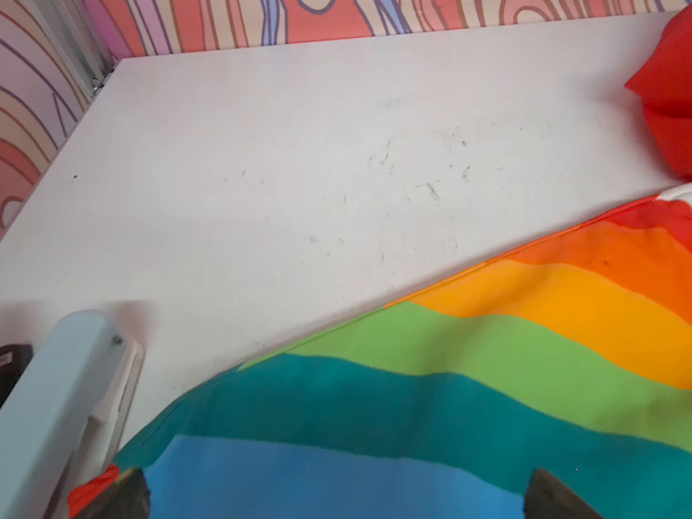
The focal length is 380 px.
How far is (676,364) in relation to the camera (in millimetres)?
167

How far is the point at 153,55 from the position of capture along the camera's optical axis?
17.15 inches

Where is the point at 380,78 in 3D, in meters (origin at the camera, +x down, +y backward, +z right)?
(-0.150, -0.343, 0.030)

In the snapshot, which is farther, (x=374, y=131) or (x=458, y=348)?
(x=374, y=131)

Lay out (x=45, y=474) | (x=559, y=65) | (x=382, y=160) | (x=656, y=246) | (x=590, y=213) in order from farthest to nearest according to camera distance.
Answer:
(x=559, y=65)
(x=382, y=160)
(x=590, y=213)
(x=656, y=246)
(x=45, y=474)

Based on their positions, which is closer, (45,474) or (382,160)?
(45,474)

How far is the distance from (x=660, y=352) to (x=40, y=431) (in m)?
0.256

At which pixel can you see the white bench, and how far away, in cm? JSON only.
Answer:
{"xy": [285, 168], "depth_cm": 28.4}

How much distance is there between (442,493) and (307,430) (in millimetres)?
58

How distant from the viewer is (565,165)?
0.263 meters

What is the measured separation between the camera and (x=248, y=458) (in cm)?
15.1

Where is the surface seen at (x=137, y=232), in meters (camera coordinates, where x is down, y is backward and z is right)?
(-0.018, -0.255, -0.145)

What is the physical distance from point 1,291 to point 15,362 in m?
0.071

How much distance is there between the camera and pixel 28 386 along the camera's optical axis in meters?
0.148

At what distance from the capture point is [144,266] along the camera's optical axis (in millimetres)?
237

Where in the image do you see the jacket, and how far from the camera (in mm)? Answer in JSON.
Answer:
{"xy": [547, 389], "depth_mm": 159}

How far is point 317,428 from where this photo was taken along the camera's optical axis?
0.519 feet

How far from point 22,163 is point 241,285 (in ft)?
0.989

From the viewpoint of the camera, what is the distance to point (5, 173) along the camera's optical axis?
338 mm
